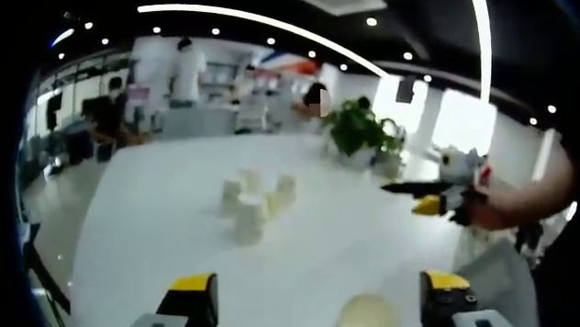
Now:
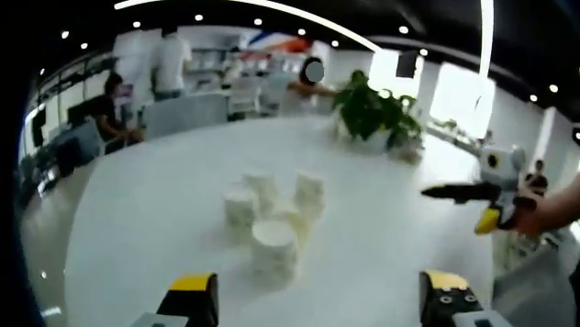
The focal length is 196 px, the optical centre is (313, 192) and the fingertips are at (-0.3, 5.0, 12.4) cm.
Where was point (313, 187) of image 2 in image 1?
[289, 182]
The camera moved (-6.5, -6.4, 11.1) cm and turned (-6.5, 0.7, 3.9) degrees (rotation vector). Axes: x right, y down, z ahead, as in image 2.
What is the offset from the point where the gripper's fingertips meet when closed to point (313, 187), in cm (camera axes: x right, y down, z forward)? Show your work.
Match in image 1: (289, 182)
Lens distortion: small
With the camera's turn undone = (289, 182) rotated by (6.5, -0.7, -3.9) degrees = (285, 161)
Disparity in x = 285 - 313 = -28 px
Pixels from centre = 285 - 313 = -28 px
Depth = (focal length * move right - pixels from centre * move ahead) / disparity = (196 * (-6.5) - (-28) * 11.1) / (-28) = (-1274 - (-310.8)) / (-28) = -963.2 / (-28) = 34.4 cm
Right of the camera: about 0.0 cm
Down from the camera: about -0.7 cm
From the fingertips = (right, down, depth) - fingertips = (0.0, -0.7, 34.4) - (-0.3, 5.0, 12.4) = (0.3, -5.7, 22.0) cm
Between the fingers? no
